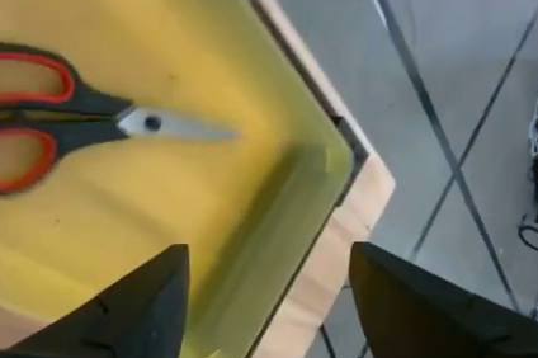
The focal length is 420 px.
Guess how far the yellow tray @ column 161, row 37 is from the lens. I need it in m. Answer: 0.255 metres
What left/right and up/down correction puts the yellow tray @ column 161, row 37 dead ahead of the jaws in m? Answer: 0.060 metres to the left, 0.057 metres up
